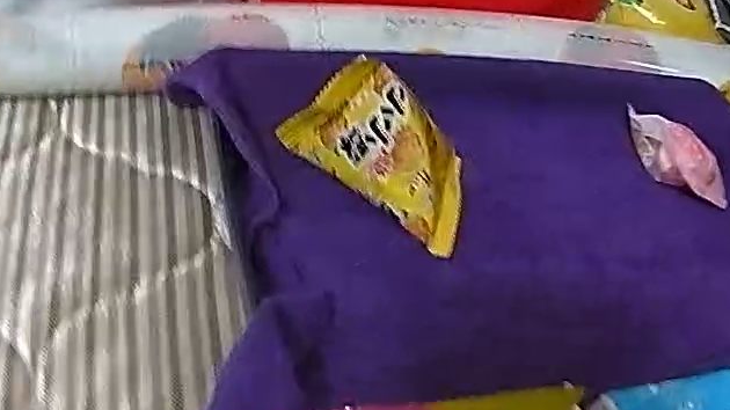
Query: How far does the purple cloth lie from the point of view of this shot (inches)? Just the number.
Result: 12
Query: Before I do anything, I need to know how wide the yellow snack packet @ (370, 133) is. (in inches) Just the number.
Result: 2
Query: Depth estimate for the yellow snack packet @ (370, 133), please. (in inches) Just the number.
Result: 12
